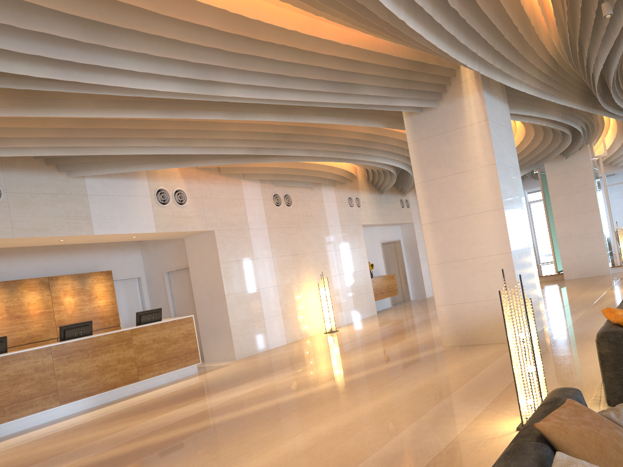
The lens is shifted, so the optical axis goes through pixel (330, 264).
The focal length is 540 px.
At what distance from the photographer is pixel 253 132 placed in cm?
852

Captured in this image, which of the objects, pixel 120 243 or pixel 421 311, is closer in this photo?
pixel 120 243

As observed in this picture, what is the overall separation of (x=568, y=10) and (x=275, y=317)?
787 centimetres

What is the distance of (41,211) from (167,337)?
2875 mm

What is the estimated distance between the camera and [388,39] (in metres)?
6.22

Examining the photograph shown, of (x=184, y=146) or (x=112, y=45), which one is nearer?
(x=112, y=45)

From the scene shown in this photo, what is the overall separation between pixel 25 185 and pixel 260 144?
11.4 feet

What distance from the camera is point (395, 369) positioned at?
7.07 m

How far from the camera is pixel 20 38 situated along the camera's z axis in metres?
4.41

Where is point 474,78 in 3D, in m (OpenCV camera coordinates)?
(2.03, -2.60, 7.55)

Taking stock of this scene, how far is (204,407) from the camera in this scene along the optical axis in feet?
22.1

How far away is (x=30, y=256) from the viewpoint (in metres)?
10.2

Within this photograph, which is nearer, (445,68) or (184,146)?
(445,68)

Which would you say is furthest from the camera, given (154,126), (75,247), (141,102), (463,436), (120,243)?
(120,243)

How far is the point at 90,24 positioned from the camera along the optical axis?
462 centimetres

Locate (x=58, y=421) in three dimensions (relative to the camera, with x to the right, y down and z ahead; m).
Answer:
(-3.76, 2.17, 7.46)

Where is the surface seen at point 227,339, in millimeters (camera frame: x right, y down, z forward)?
(-2039, 1474, 10685)

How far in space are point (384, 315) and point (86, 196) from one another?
858 cm

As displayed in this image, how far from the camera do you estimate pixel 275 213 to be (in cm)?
1228

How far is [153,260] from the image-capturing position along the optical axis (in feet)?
39.5

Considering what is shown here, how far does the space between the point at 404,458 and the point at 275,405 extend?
2623 millimetres

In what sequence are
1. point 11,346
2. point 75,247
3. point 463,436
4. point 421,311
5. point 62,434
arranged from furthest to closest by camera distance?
point 421,311
point 75,247
point 11,346
point 62,434
point 463,436

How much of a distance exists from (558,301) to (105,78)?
9.64 m
